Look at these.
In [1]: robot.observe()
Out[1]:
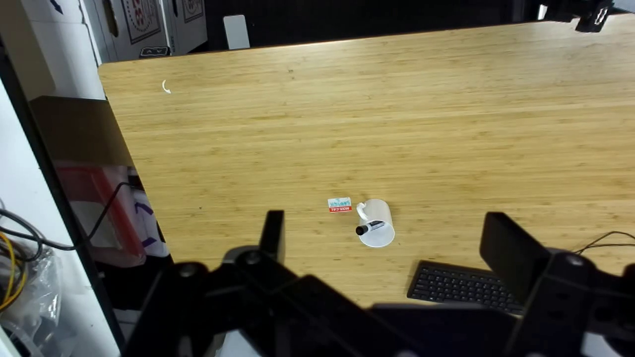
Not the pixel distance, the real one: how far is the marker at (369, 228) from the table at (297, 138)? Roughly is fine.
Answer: Best guess: 0.23 m.
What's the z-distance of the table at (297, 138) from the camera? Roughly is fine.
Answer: It's roughly 0.75 m from the lens.
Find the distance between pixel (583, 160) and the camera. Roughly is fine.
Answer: It's roughly 0.71 m from the lens.
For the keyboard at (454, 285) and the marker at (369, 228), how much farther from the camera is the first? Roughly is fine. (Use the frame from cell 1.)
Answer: 0.18 m behind.
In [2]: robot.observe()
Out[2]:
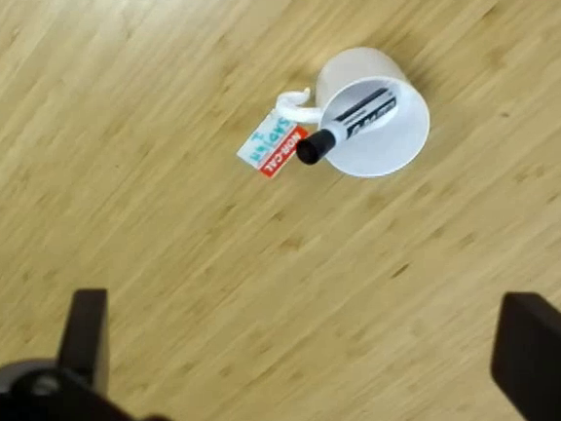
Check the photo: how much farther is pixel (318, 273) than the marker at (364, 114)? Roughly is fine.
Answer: 0.16 m, approximately.
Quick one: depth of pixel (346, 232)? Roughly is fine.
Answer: It's 0.64 m away.
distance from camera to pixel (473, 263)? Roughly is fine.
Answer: 0.66 m or so.
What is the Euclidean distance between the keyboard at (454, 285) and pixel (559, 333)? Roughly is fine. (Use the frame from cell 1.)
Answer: Just about 0.91 m.
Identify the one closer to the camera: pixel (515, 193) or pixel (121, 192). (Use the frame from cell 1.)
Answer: Pixel (515, 193).
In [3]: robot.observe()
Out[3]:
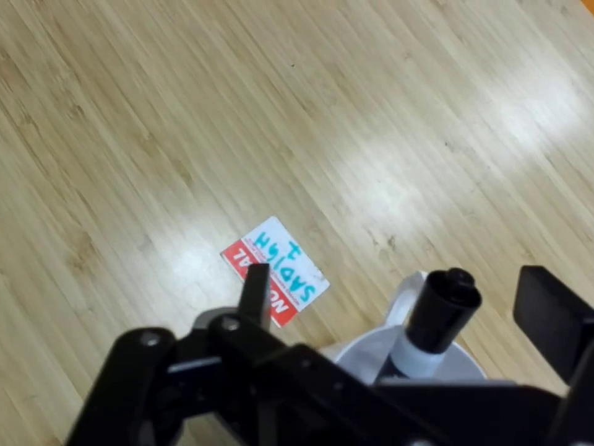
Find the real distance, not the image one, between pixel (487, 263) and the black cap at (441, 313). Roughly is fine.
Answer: It's about 0.16 m.
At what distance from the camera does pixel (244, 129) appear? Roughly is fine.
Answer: Maybe 0.26 m.
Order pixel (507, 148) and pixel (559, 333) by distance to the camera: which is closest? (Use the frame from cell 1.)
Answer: The nearer one is pixel (559, 333).
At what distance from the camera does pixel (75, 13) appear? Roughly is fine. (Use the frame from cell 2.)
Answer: Around 0.54 m.
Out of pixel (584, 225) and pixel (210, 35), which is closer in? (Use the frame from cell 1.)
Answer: Pixel (584, 225) is the nearer one.
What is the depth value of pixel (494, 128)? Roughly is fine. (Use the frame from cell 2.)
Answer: It's about 0.60 m away.
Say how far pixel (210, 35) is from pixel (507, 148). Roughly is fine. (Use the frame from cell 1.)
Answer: That's roughly 1.16 m.
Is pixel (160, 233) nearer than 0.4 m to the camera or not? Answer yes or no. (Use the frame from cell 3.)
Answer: Yes
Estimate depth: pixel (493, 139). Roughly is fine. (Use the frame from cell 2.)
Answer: That's 0.60 m.
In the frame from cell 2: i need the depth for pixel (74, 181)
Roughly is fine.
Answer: Around 0.61 m.
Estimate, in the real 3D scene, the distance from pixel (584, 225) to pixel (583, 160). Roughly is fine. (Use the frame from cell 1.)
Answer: 0.17 m or so.
